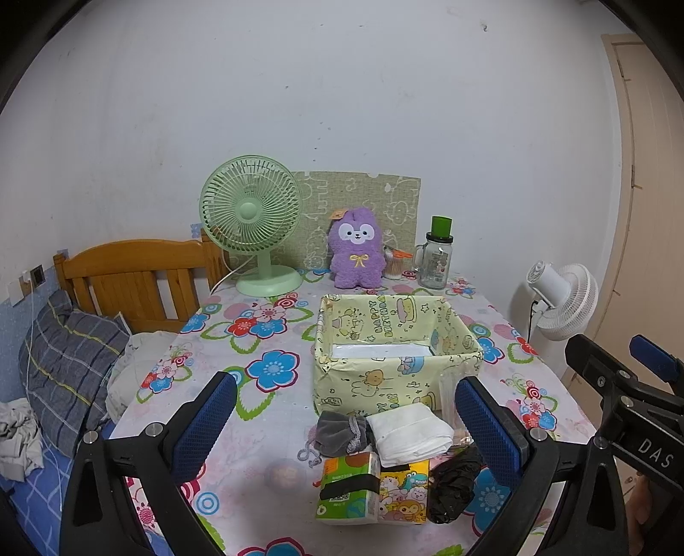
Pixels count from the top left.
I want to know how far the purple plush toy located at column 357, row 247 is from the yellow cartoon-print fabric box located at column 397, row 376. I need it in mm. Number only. 423
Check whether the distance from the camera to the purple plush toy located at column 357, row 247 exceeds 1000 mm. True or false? false
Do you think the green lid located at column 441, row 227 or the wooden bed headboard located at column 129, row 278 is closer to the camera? green lid
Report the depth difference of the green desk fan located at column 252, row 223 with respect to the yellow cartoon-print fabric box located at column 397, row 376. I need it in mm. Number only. 214
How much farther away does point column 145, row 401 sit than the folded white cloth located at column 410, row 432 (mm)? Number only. 53
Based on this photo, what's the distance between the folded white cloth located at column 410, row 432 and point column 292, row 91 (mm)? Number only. 789
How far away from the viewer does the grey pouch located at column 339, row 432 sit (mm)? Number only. 249
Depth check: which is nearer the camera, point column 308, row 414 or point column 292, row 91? point column 308, row 414
